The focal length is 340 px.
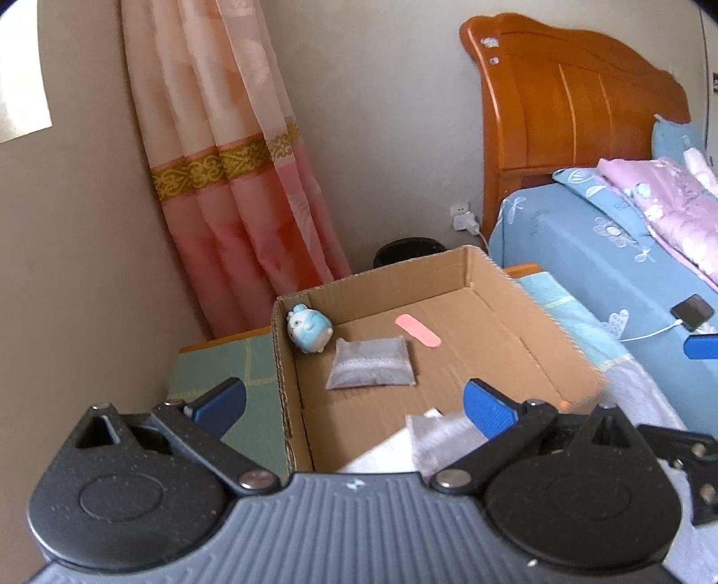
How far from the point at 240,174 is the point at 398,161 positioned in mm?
642

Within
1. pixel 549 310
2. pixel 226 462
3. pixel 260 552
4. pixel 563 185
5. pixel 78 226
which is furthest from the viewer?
pixel 563 185

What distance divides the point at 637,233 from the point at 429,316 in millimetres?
781

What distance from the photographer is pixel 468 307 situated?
1.321 ft

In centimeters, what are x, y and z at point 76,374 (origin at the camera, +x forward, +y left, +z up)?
(23.4, 27.1, -7.1)

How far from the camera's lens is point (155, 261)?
0.498m

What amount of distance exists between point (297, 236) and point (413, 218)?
0.612m

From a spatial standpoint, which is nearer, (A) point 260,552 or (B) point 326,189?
(A) point 260,552

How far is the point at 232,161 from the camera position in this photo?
0.540 m

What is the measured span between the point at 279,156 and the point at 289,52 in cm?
47.0

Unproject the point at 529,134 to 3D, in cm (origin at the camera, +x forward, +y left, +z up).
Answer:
(88.2, -56.7, 54.5)

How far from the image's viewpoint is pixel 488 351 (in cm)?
34.2

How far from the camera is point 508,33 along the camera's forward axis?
0.747 metres

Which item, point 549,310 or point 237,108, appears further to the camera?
point 237,108

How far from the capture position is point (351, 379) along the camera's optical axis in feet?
1.068

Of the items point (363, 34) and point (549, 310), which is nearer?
point (549, 310)

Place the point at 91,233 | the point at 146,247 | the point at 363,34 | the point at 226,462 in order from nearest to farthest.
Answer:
the point at 226,462 → the point at 91,233 → the point at 146,247 → the point at 363,34

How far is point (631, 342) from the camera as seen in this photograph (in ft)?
1.870

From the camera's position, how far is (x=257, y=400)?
351 mm

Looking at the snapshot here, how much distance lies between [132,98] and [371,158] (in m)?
0.747

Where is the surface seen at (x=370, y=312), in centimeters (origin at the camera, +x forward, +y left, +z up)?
(41.7, -1.8, -1.3)

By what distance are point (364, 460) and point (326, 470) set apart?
39mm

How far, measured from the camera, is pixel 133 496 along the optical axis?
4.6 cm
